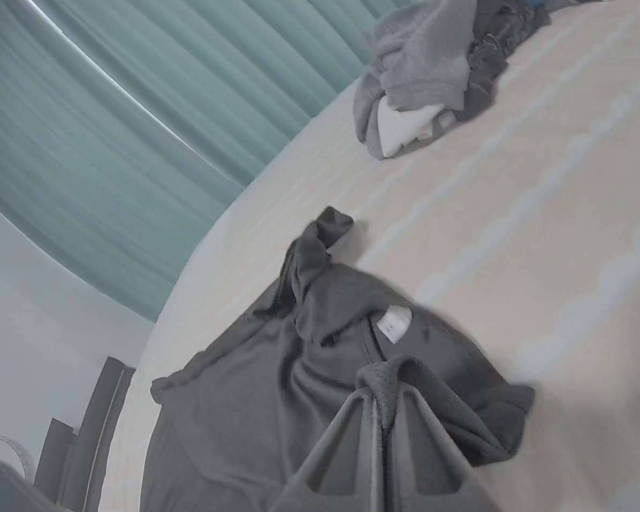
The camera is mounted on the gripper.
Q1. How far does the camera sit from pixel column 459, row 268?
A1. 6.3 in

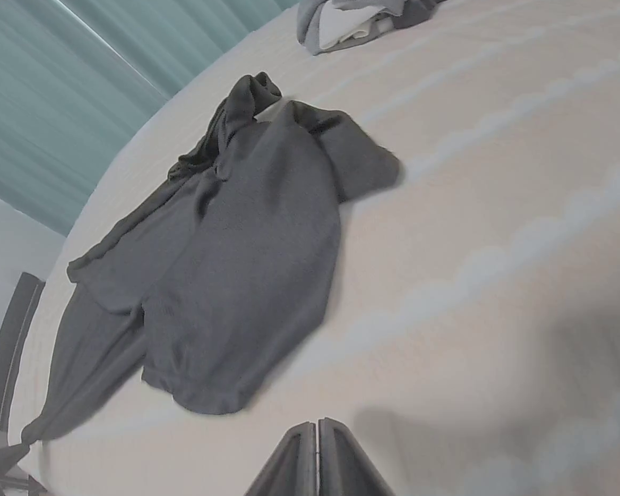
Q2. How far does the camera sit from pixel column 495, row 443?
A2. 2.7 in

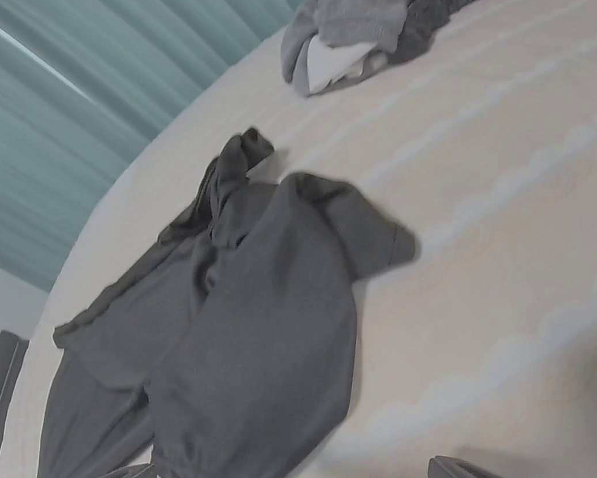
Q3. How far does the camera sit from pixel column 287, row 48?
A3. 16.2 in

